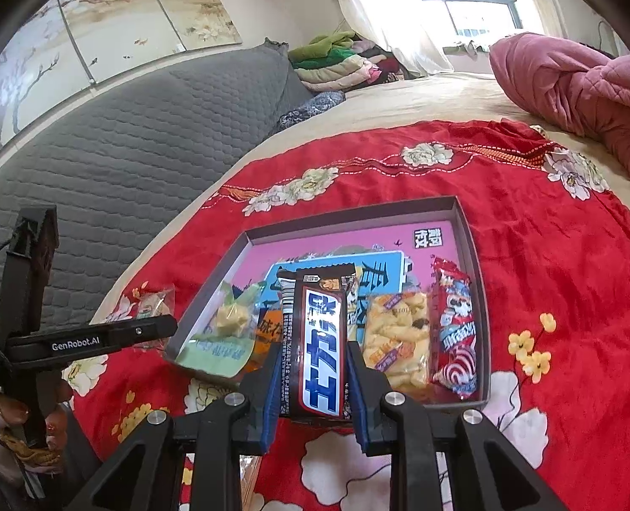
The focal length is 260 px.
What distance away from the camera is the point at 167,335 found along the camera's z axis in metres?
0.178

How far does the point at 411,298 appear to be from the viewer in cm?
17.8

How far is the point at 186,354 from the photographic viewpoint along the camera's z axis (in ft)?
0.679

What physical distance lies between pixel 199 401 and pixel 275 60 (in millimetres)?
1819

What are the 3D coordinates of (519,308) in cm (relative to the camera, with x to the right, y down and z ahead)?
(16.5, 3.8, 15.9)

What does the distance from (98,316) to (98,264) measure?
16.9cm

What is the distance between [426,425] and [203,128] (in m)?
1.106

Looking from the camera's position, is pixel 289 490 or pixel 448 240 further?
pixel 448 240

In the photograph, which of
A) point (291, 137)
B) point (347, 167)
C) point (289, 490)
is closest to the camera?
point (289, 490)

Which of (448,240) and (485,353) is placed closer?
(485,353)

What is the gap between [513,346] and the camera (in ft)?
0.460

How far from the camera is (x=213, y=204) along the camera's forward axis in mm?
612

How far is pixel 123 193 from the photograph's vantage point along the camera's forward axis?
2.012 feet

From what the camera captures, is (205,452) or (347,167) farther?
(347,167)

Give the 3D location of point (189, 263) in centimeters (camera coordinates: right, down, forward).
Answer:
(-21.9, 1.0, 41.7)

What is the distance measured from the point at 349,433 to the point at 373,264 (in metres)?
0.169

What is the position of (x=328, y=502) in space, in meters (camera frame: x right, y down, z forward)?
(0.009, 0.156, 0.110)

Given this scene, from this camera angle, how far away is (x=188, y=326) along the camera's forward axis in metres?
0.277

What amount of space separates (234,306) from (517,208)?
0.319 metres

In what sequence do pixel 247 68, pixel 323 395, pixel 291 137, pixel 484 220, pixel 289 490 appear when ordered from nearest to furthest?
pixel 323 395
pixel 289 490
pixel 484 220
pixel 291 137
pixel 247 68

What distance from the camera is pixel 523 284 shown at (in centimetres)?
17.1

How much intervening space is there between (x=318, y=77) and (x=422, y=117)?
4.243 feet

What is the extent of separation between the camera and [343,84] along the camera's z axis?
1517 mm
